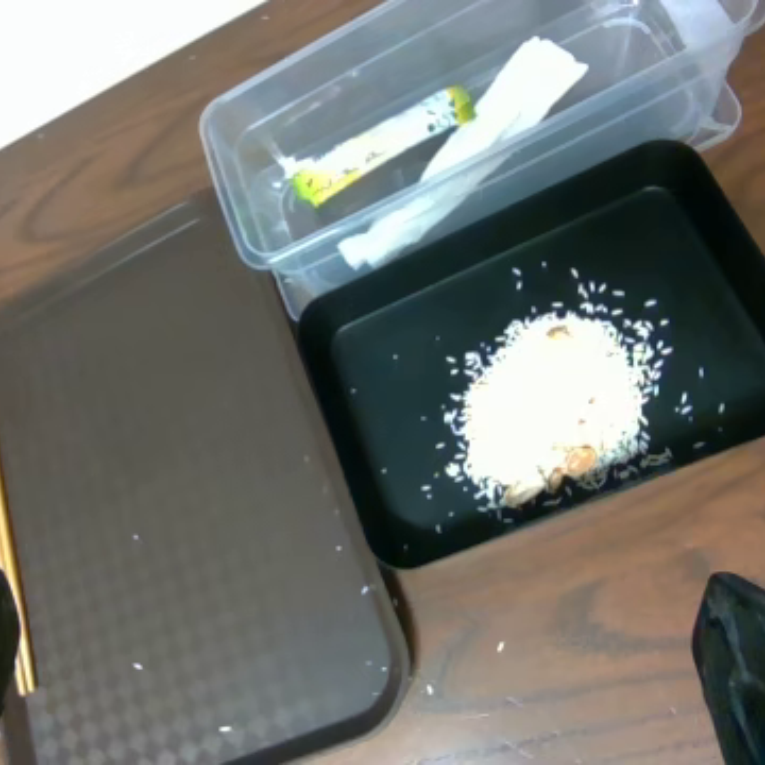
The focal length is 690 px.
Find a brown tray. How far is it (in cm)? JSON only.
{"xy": [213, 651], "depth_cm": 46.2}
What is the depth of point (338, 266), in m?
0.48
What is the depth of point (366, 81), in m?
0.49
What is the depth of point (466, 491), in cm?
43.6
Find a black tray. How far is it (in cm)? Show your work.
Location: (634, 224)
Endpoints: (506, 212), (614, 489)
Apparent size = √((614 − 506)² + (489 − 212)²) = 297 px
True size ≈ 18.9 cm
Depth = focal length × true size ÷ apparent size = 690 × 18.9 ÷ 297 = 43.9 cm
